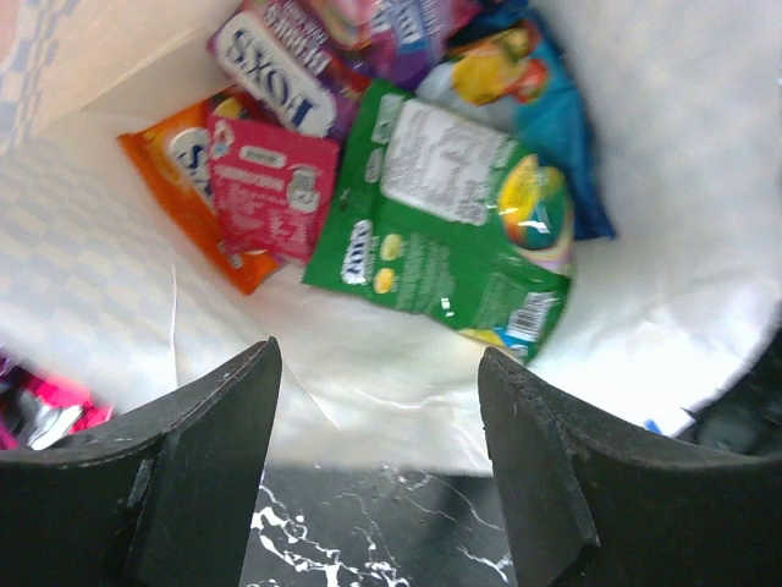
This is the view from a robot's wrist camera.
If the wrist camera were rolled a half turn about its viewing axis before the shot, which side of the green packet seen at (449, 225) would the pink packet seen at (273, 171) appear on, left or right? right
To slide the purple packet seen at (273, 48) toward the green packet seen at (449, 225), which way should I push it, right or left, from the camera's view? right
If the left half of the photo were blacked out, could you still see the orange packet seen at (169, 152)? no
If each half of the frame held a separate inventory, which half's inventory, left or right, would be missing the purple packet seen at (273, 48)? right
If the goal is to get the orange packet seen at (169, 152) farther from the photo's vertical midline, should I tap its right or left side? right
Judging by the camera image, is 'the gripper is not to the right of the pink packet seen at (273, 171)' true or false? false
